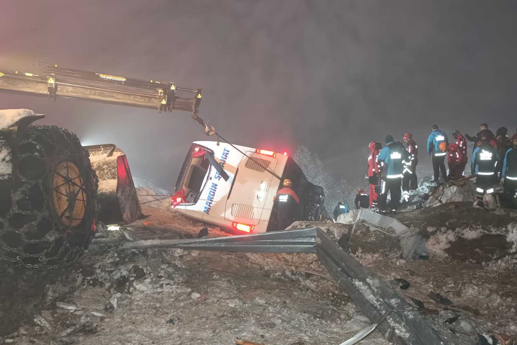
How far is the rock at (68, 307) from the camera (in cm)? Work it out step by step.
Endpoints: (55, 303), (77, 309)
True size ≈ 18.7 cm
Apparent size = √((77 - 55)² + (309 - 303)²) = 23 px
Focal length ≈ 340 px
Depth = focal length · true size / apparent size = 340 · 18.7 / 23 = 276.4 cm
